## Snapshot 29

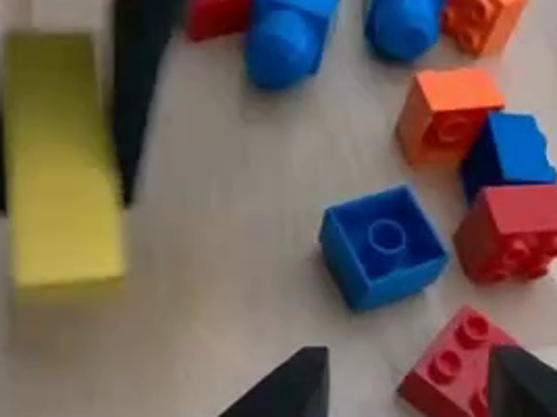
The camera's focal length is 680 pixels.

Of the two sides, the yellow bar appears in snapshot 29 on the left.
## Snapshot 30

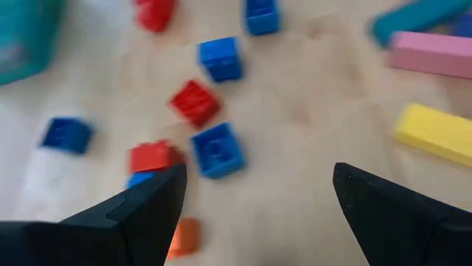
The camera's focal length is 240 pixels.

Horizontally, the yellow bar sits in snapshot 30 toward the right.
